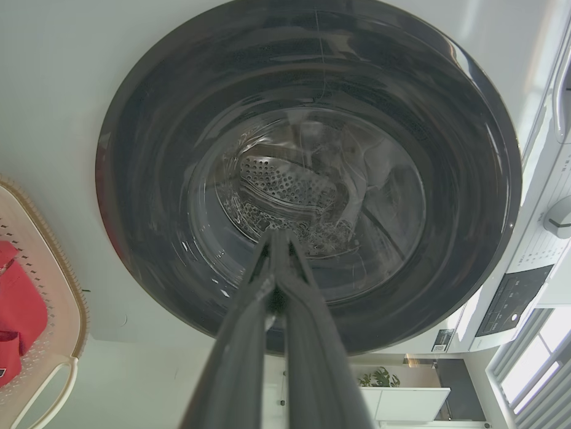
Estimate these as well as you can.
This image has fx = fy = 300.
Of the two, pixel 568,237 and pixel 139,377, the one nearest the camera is pixel 568,237.
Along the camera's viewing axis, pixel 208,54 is 27.4 cm out.
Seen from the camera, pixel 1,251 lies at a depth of 34.6 cm.
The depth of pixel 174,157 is 33.8 cm.
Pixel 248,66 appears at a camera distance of 28.3 cm.
